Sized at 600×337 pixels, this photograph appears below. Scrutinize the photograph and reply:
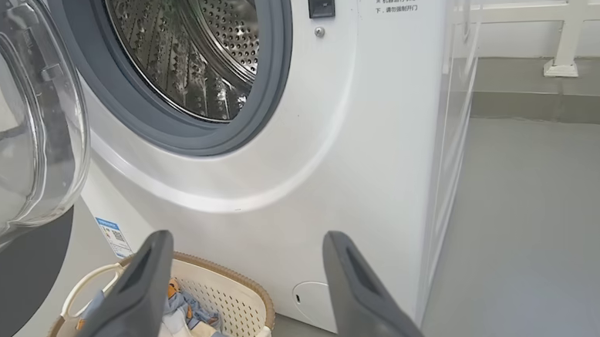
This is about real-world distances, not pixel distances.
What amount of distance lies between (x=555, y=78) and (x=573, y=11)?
150mm

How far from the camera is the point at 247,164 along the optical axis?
1.477 feet

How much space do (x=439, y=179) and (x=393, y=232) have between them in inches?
2.72

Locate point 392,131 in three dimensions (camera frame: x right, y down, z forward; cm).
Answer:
(7.5, -3.0, 33.2)

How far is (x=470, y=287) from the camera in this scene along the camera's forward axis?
61.6cm

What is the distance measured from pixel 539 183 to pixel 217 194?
2.121ft

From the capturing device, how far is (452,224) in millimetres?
735

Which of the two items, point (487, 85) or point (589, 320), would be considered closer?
point (589, 320)

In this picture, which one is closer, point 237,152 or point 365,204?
point 365,204

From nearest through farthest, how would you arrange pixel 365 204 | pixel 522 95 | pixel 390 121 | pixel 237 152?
pixel 390 121 → pixel 365 204 → pixel 237 152 → pixel 522 95

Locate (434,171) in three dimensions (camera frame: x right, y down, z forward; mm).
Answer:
(113, 3, 344)

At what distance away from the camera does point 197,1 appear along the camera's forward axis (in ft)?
2.13

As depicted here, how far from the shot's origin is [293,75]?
0.36 meters

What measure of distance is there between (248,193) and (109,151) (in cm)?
23.9

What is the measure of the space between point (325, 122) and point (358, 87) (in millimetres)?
58

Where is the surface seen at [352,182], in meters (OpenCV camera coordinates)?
(0.050, 0.014, 0.377)

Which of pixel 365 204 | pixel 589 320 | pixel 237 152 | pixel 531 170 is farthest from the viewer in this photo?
pixel 531 170

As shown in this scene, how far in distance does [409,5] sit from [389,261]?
0.25 metres

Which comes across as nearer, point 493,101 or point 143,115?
point 143,115

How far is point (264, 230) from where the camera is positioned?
47.4 centimetres

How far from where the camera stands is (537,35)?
100.4cm

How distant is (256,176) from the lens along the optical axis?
0.45 m

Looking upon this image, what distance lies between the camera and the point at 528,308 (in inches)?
22.80
